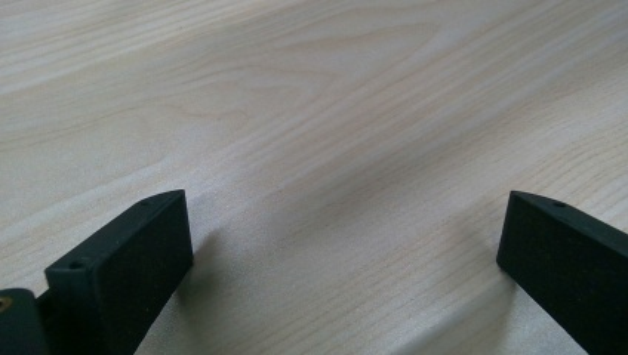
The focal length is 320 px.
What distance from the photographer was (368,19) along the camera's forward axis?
18.1 cm

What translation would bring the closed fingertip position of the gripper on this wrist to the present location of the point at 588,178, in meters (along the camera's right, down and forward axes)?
(0.104, -0.007, 0.019)

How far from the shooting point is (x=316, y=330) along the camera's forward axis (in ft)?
0.343

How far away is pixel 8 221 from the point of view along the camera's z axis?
0.121 m

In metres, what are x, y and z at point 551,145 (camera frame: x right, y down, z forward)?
(0.104, -0.014, 0.140)

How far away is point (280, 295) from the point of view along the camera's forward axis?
110 millimetres

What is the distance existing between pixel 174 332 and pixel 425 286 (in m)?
0.081

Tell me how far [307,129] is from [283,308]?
76mm

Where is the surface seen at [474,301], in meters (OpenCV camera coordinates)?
(0.055, 0.042, 0.109)

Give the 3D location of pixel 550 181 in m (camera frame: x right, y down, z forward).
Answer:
(0.097, 0.001, 0.132)

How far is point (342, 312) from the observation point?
4.23 inches

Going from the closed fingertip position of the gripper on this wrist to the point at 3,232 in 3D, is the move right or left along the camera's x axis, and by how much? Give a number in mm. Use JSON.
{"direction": "left", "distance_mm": 125}

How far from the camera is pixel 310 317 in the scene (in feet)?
0.349

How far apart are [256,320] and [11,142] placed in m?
0.134

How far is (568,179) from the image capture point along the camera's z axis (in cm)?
13.2

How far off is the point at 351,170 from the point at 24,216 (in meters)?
0.129

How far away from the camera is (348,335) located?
0.341 feet

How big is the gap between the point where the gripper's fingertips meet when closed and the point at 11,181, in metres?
0.135

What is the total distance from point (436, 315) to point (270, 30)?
16.0 centimetres

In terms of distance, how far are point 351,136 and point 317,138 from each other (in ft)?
0.050

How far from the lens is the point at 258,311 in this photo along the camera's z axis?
0.108m
